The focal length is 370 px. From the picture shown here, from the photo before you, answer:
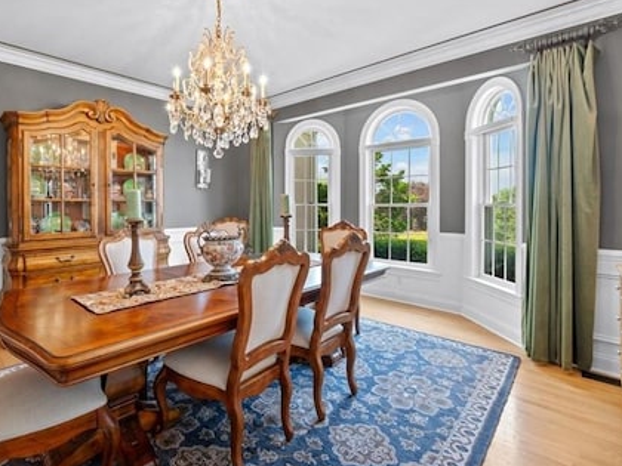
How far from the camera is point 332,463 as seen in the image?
184 centimetres

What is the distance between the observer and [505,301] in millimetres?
3636

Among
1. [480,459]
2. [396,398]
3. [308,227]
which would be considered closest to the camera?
[480,459]

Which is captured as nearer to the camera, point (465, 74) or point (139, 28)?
point (139, 28)

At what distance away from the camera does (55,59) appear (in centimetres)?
316

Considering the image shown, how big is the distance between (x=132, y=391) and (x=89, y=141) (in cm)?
256

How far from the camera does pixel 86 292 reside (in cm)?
187

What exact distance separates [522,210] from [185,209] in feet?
11.9

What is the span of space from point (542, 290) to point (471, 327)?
87 cm

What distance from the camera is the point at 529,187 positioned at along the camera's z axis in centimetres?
323

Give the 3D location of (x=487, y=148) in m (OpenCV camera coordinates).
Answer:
(1.67, -0.85, 3.93)

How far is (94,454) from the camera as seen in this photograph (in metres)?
1.63

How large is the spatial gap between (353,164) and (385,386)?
280 cm

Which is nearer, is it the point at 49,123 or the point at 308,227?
the point at 49,123

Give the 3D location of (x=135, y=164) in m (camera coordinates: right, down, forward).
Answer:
(-1.88, -0.73, 3.65)

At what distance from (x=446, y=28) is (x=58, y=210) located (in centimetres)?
378

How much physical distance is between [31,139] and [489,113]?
4.26 metres

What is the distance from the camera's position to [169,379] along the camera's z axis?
1.80m

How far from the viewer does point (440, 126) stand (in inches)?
162

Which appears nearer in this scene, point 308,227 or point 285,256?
point 285,256

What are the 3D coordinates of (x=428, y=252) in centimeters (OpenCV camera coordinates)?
(122, 18, 437)

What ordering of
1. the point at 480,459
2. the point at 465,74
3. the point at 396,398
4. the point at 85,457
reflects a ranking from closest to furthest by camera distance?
the point at 85,457, the point at 480,459, the point at 396,398, the point at 465,74

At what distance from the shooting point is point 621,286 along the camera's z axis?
102 inches
